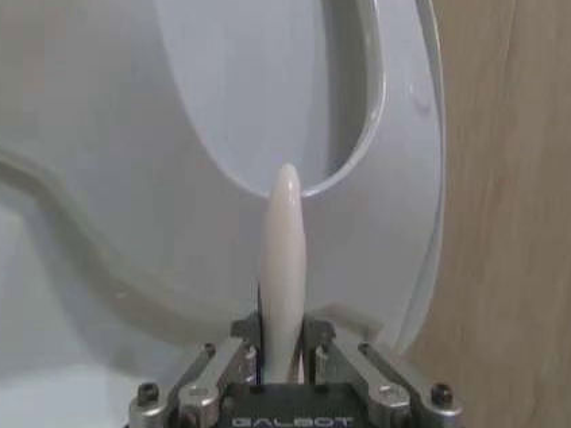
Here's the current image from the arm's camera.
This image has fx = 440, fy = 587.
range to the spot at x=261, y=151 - 14.3 in
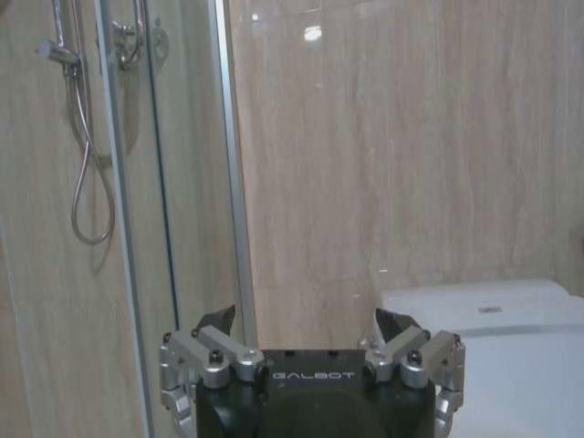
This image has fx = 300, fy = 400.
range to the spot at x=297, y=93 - 34.9 in
